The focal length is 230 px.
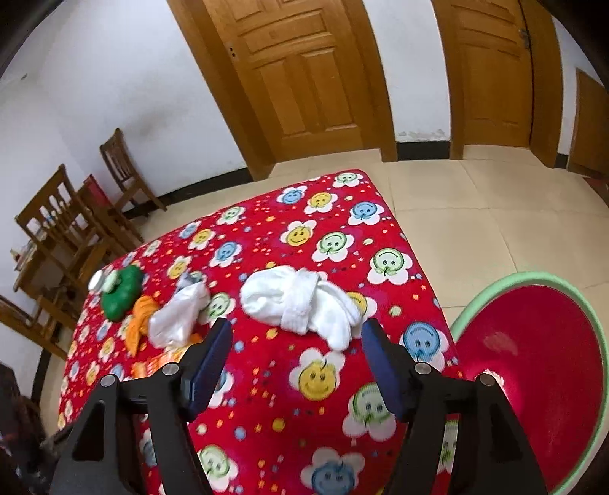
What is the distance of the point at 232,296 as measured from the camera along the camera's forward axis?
0.716ft

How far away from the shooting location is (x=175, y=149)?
1.454 metres

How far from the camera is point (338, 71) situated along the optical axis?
1057 mm

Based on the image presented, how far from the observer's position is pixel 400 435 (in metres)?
0.101

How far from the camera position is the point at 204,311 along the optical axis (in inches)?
8.46

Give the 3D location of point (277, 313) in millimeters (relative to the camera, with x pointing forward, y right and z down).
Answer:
(150, -14, 34)

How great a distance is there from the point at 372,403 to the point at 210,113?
162.3cm

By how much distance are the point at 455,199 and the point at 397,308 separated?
1.102 meters

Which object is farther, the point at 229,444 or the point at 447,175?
the point at 447,175

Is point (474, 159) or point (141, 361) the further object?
point (474, 159)

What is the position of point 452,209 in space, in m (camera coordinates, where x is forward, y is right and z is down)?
(0.913, 0.717, -0.239)

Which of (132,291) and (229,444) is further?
(132,291)

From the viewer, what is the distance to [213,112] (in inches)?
47.68

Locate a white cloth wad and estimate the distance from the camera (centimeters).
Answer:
(300, 300), 14.6 centimeters

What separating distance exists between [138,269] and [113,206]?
1659 millimetres

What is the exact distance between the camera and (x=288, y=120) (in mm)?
1397

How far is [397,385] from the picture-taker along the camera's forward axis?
67 mm

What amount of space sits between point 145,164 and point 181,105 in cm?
70.5
